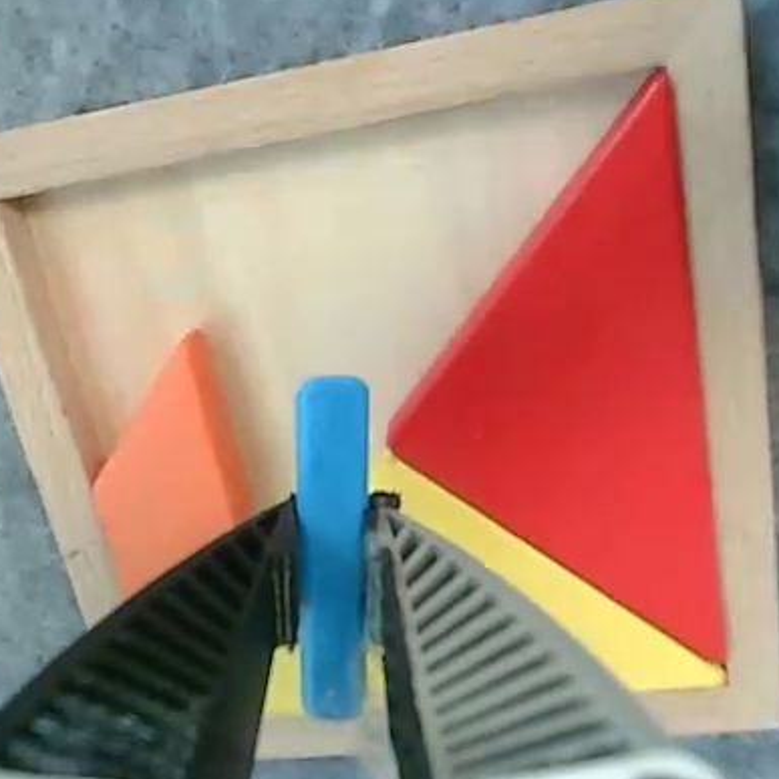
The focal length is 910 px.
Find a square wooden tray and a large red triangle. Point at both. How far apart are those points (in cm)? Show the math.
Square wooden tray: at (357, 91), depth ≈ 13.0 cm
Large red triangle: at (588, 373), depth ≈ 13.6 cm
Difference across the image ≈ 5.3 cm
Depth difference = 13.6 - 13.0 = 0.6 cm
Straight-line distance = sqrt(difference across the image^2 + depth difference^2) = sqrt(5.3^2 + 0.6^2) = 5.3 cm
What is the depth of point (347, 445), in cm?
11.7
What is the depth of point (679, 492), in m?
0.140
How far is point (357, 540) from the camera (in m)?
0.121
